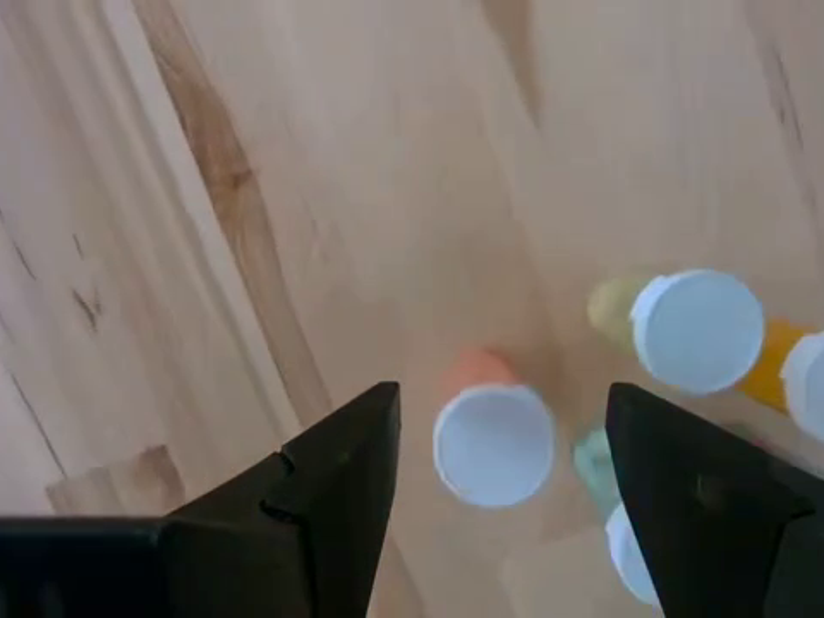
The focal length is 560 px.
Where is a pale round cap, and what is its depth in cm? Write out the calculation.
Location: (496, 428)
Edges: (493, 385), (493, 507)
Size in pixels = 507 - 385 = 122 px
Real size ~ 2.6 cm
Distance = focal length * real size / size in pixels = 560 * 2.6 / 122 = 11.9 cm
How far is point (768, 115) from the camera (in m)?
0.181
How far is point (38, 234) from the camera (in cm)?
18.1
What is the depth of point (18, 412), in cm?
18.6
